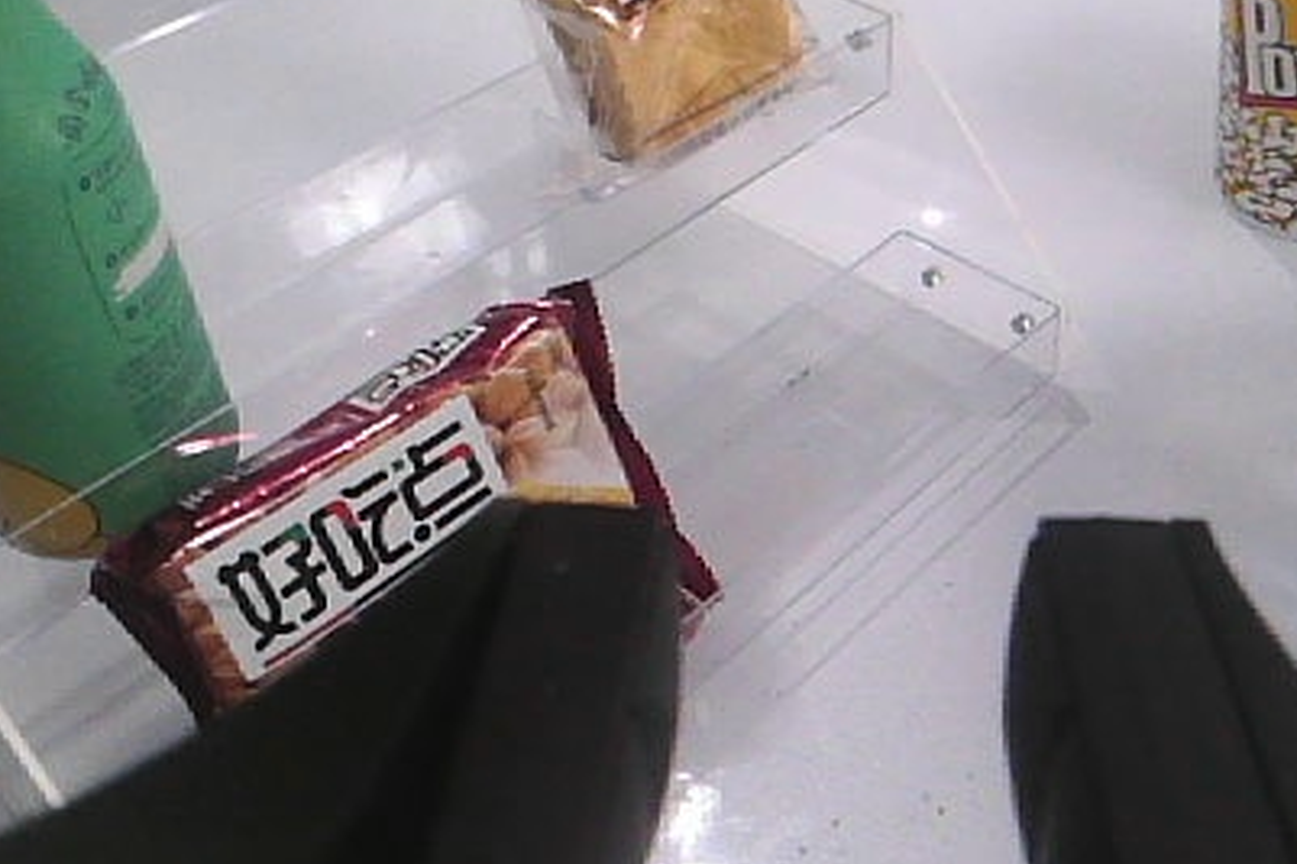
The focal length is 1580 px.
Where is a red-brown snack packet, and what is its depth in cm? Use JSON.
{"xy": [266, 558], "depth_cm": 38.2}
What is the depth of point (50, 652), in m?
0.509
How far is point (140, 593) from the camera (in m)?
0.370
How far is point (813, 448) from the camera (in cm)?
57.2
